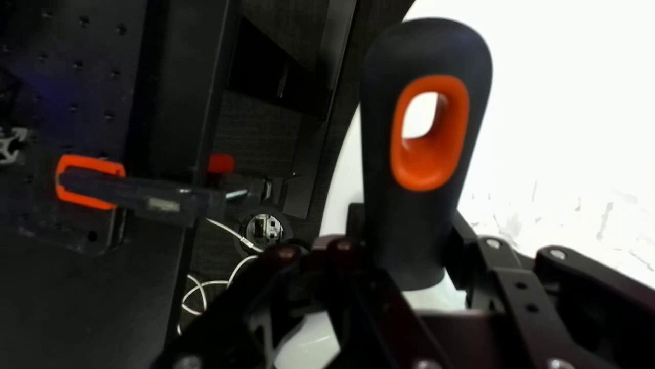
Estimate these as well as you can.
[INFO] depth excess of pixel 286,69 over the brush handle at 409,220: 47 centimetres
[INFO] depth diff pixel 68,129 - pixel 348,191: -7 centimetres
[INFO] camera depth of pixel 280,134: 111 centimetres
